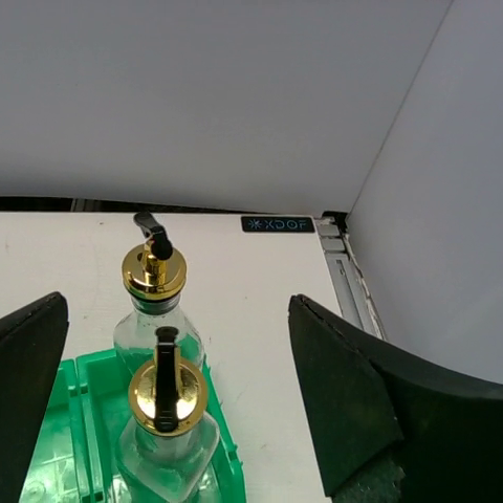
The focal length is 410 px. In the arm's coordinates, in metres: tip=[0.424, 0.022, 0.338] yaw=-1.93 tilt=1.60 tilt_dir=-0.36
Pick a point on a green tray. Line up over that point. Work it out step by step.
Green tray: pixel (63, 440)
Going straight down, the gripper lands at: (177, 330)
Offset right in the image ≈ -0.118 m
Offset up in the image ≈ 0.044 m, ignoring height (the point only appears below the landing spot because of the viewpoint)
Image right, in the arm's axes = (cos(yaw), sin(yaw)) = (cos(-1.93), sin(-1.93)) = (-0.352, -0.936)
Image up, in the arm's axes = (-sin(yaw), cos(yaw)) = (0.936, -0.352)
Move = offset right · image right + offset up · image up = -0.118 · (-0.352, -0.936) + 0.044 · (0.936, -0.352) = (0.083, 0.095) m
Goal = tip + move = (0.424, 0.022) + (0.083, 0.095) = (0.507, 0.117) m
Length of the move = √(0.083² + 0.095²) = 0.126 m
Already lined up (within 0.02 m)? 0.126 ≥ 0.02, so no
